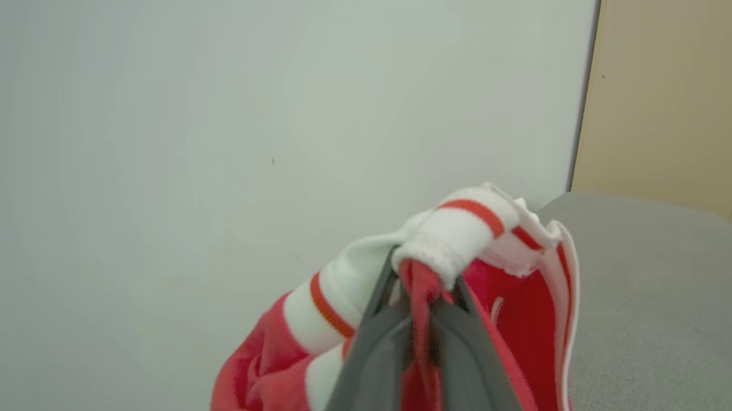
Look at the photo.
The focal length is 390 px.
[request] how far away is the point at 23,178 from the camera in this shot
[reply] About 16.0 inches
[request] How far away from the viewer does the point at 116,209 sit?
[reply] About 18.5 inches
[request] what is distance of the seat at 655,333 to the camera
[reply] About 20.8 inches
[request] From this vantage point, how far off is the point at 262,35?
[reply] About 21.6 inches
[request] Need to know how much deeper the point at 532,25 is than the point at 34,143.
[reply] About 27.1 inches
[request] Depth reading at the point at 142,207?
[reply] About 19.2 inches
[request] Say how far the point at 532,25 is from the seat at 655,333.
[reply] About 36.4 inches
